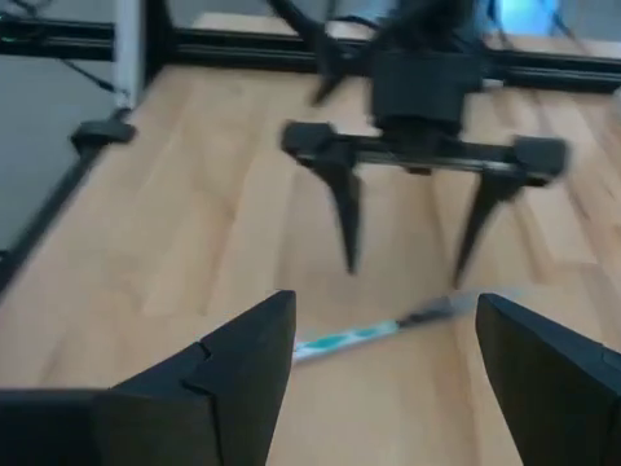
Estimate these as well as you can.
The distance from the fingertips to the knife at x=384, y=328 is 201 millimetres.
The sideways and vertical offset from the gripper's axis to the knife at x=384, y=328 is 11 millimetres right and 114 millimetres down.
